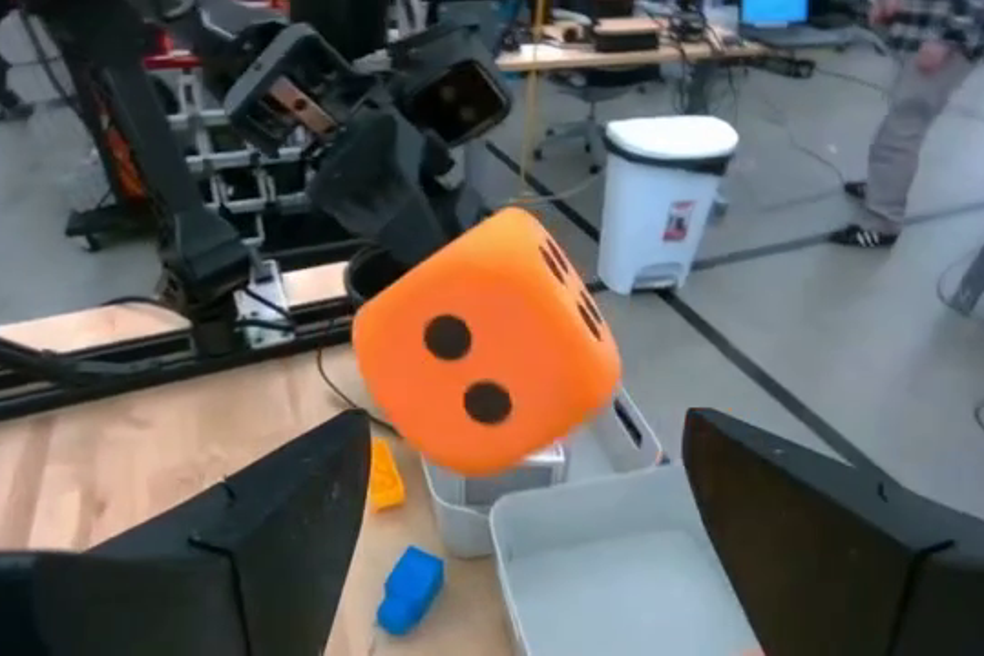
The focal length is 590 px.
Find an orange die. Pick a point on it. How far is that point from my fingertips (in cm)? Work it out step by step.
Where the fingertips would meet: at (525, 430), depth: about 10.9 cm
Orange die: at (488, 355), depth: about 20.6 cm
Forward = object depth - fingertip depth = 20.6 - 10.9 = 9.7 cm
Right of the fingertips: about -0.4 cm
Down from the fingertips: about -1.0 cm
Distance = sqrt(forward^2 + right^2 + down^2) = sqrt(9.7^2 + (-0.4)^2 + (-1.0)^2) = 9.8 cm
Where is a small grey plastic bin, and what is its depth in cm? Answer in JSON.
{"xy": [617, 589], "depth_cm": 47.1}
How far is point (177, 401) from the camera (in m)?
0.633
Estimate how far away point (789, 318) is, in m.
2.228
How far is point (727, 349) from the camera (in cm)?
206.9
